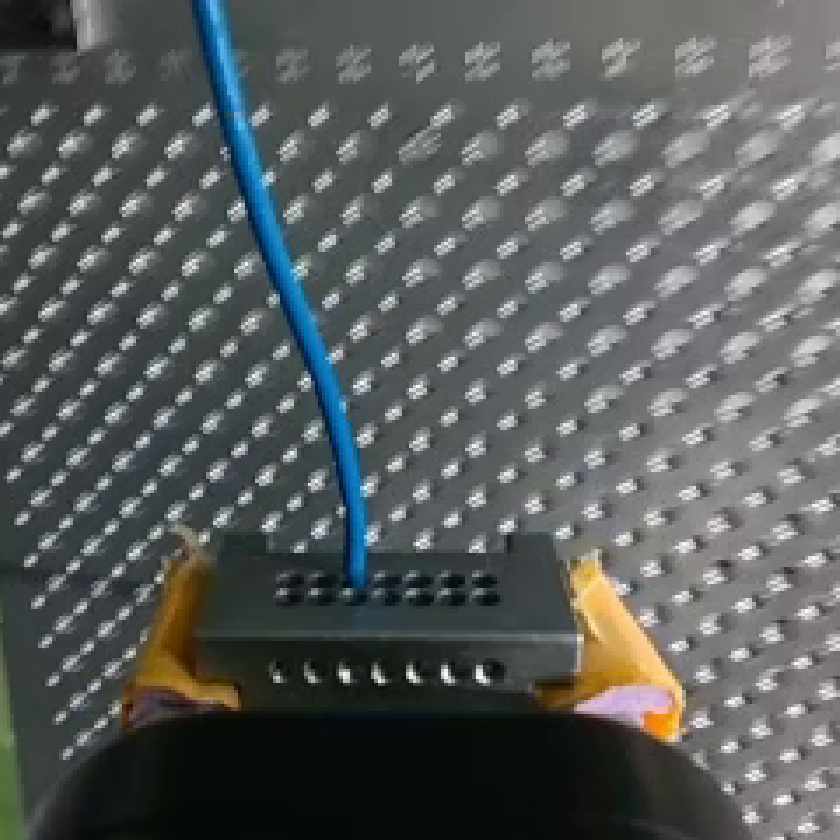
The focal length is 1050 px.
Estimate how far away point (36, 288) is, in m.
0.39
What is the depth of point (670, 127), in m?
0.31
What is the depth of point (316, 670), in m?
0.11
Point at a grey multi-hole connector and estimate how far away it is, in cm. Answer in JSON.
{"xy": [456, 635], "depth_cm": 11.0}
